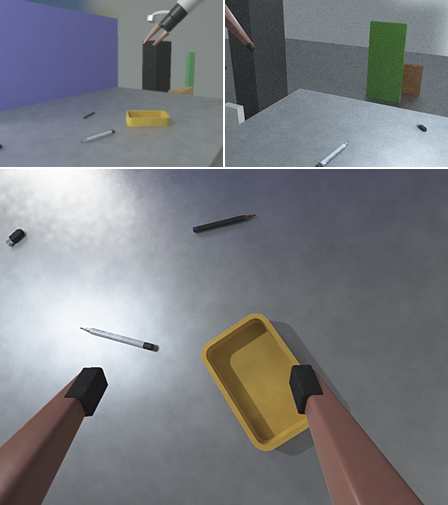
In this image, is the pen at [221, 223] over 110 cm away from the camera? no
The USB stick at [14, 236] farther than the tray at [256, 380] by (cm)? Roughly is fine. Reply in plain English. It's 13 cm farther away.
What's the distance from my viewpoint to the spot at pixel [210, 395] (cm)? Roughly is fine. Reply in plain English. It's about 42 cm away.
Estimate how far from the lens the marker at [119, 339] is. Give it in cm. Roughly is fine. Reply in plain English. Looks like 45 cm.
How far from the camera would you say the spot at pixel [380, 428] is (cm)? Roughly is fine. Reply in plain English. Its depth is about 37 cm.
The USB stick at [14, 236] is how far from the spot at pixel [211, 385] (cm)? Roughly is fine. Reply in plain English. Around 51 cm.
